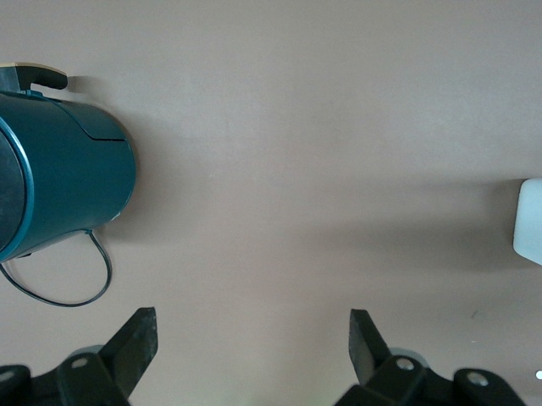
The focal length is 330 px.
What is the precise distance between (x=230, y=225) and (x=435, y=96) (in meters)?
0.43

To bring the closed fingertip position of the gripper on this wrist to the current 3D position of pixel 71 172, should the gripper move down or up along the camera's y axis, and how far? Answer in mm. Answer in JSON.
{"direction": "up", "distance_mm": 104}

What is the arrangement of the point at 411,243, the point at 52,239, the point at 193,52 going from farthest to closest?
the point at 411,243
the point at 193,52
the point at 52,239

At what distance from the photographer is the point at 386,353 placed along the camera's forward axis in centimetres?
11.6

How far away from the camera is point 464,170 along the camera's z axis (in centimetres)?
58.2

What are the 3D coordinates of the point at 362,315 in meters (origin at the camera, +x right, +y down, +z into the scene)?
(0.039, 0.047, 0.142)

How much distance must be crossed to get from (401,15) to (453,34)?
0.09 meters

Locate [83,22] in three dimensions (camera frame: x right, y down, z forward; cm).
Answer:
(-32.4, -31.4, 55.4)

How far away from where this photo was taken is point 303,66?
55.9 cm

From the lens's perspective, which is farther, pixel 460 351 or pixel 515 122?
pixel 460 351

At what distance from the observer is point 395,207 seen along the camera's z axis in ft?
1.96

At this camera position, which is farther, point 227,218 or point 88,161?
point 227,218

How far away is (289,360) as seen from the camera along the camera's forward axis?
2.160 feet

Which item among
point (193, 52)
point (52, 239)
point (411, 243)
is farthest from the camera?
point (411, 243)

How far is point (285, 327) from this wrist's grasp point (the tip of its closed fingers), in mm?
514

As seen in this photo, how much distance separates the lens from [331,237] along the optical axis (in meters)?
0.61

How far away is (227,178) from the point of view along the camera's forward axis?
0.60 meters

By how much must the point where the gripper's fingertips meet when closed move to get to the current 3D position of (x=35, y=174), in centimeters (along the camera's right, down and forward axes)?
(-24.4, -9.6, 18.2)

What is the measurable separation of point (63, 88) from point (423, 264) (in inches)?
27.32

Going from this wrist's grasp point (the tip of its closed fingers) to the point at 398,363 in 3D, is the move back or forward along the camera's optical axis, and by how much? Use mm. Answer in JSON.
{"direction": "back", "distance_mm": 59}

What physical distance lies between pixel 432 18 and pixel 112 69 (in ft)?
1.81

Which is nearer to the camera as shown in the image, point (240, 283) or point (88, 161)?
point (88, 161)

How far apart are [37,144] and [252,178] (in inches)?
12.85

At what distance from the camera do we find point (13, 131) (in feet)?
1.09

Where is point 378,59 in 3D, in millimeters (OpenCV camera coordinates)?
(179, -250, 554)

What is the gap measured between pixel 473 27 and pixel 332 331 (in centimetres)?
59.4

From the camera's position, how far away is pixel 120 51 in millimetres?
562
